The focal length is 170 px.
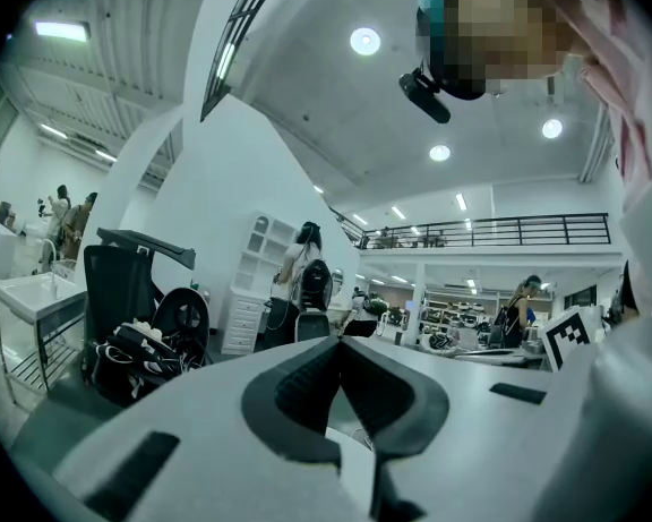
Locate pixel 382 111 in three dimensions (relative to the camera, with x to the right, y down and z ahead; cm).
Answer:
(147.9, -407.1, 352.9)

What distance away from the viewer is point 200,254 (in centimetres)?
194.3

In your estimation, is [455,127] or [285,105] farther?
[285,105]

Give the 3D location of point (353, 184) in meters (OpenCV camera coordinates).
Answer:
(1.135, -3.214, 6.615)

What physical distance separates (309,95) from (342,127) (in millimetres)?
1383

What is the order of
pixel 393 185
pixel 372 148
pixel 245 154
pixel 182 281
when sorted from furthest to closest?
pixel 393 185
pixel 372 148
pixel 245 154
pixel 182 281

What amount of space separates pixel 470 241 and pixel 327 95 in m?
5.642

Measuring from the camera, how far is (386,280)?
21.155ft

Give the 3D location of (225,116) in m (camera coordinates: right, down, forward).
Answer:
(-1.617, -2.247, 1.953)

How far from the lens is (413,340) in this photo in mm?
4015

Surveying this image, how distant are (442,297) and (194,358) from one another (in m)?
6.027

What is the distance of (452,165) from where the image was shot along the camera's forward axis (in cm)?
409.0

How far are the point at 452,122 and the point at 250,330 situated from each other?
611.1 centimetres

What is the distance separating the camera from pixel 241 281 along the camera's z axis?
216.5cm

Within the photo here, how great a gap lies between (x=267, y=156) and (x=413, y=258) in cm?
440.8

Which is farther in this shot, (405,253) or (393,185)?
(393,185)

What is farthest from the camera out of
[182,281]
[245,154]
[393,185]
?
[393,185]

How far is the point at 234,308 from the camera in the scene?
70.81 inches

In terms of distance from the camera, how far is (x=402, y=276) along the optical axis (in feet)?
19.966

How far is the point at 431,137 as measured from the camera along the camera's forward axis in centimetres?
361.4

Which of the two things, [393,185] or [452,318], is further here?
[393,185]

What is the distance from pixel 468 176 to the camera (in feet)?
13.404

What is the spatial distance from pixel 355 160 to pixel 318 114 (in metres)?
2.037
